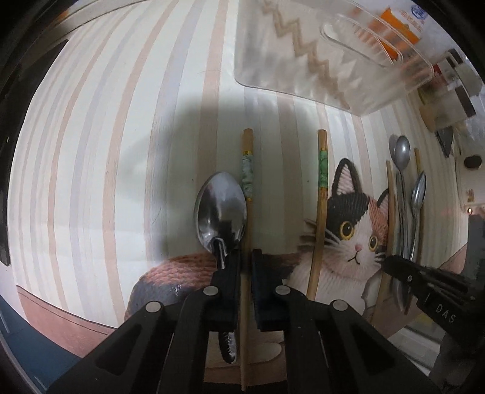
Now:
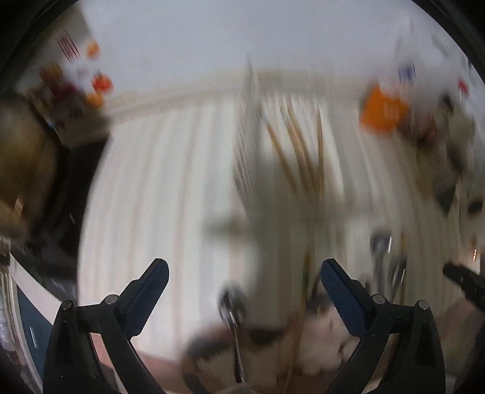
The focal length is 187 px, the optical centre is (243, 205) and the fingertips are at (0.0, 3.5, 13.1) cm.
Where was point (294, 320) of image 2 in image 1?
[309, 245]
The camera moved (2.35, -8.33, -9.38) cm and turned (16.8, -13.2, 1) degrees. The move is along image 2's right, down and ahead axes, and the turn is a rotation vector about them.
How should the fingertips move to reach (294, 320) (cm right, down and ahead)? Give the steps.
Same point in image 1: (309, 245)
Lens distortion: significant, but it mostly cancels in the depth
Without the rotation = (309, 245) rotated by (-16.8, 13.2, -1) degrees = (377, 316)
Parallax in x = 377 - 294 = 83 px
Pixels from centre = 377 - 243 = 134 px
Depth = (focal length * move right - pixels from centre * move ahead) / parallax = (187 * 2.35 - 134 * (-9.38)) / 83 = (439.45 - (-1256.92)) / 83 = 1696.37 / 83 = 20.4 cm
Right of the camera ≈ 6.6 cm
Down from the camera ≈ 15.0 cm
From the fingertips = (right, down, depth) - fingertips = (6.6, 15.0, 20.4) - (0.0, 3.5, 13.1) = (6.6, 11.5, 7.3) cm
Between the fingers? no
